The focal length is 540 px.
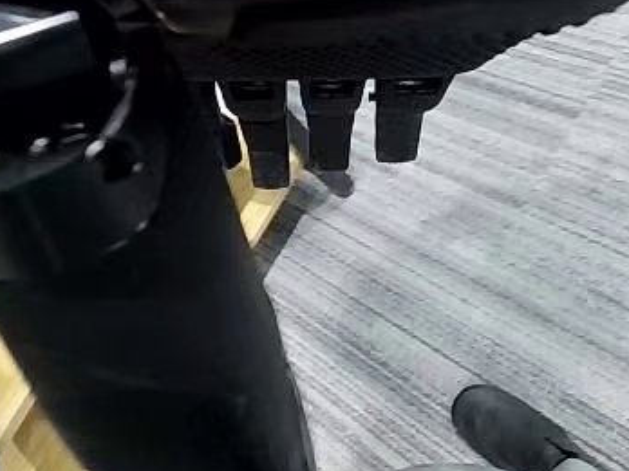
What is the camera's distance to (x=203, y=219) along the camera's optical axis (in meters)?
0.067

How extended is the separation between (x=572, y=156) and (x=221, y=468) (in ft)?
2.080

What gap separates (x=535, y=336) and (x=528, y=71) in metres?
0.308

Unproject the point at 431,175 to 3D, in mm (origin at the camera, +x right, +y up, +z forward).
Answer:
(139, 73, 668)

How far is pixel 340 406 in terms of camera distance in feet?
2.083

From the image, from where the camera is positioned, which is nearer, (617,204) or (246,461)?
(246,461)

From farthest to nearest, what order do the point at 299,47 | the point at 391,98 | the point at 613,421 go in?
the point at 613,421, the point at 391,98, the point at 299,47

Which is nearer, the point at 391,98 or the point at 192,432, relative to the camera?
the point at 192,432

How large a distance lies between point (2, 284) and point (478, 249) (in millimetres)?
612

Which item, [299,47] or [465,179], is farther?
[465,179]

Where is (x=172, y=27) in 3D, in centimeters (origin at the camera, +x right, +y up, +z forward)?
(-1.6, 2.3, 5.8)

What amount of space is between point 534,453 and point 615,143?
0.336 m

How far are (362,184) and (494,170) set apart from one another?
154 millimetres

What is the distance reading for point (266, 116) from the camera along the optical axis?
0.424 feet

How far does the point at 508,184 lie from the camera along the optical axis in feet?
2.094

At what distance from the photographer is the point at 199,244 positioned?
6.7 cm

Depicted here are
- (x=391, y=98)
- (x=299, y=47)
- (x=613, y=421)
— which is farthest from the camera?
(x=613, y=421)

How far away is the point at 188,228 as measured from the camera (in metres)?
0.065

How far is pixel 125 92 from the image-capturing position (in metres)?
0.058

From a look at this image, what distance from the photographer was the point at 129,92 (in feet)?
0.191

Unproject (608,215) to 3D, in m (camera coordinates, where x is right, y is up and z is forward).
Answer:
(0.306, 0.023, 0.604)

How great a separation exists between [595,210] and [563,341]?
14.4cm

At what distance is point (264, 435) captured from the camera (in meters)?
0.083
